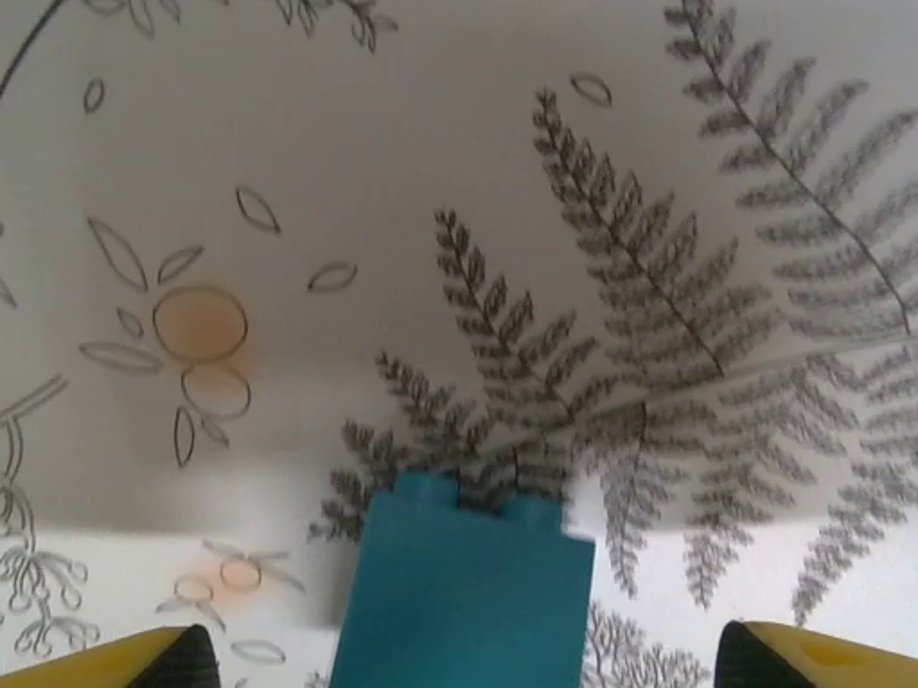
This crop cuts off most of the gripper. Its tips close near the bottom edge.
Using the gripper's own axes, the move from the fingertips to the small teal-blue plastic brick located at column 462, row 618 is 0.0 cm left, 0.7 cm up and 0.0 cm forward.
